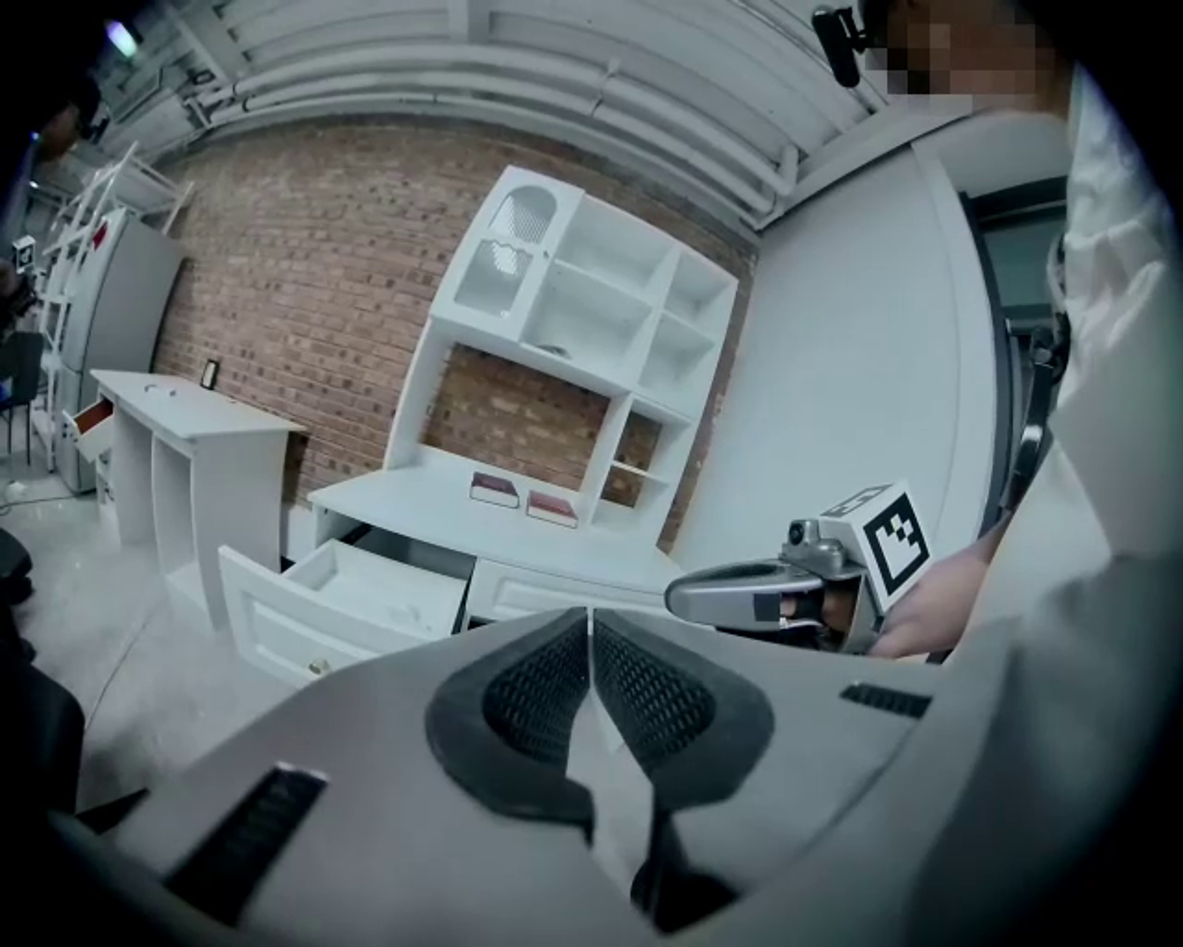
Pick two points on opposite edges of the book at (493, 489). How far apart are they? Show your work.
Physical size ~ 15.0 cm
Opposite edges: (472, 484), (517, 495)
Size in the image = sqrt((517 - 472)**2 + (495 - 484)**2) = 46 px
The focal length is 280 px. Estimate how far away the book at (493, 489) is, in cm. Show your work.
Depth = focal length * physical size / size in the image = 280 * 15.0 / 46 = 91.3 cm
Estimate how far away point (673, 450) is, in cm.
108.8
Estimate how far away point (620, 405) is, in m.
1.020
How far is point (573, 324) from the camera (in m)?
1.091
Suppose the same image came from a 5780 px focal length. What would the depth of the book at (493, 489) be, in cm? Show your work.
Depth = focal length * physical size / size in the image = 5780 * 15.0 / 46 = 1884.8 cm
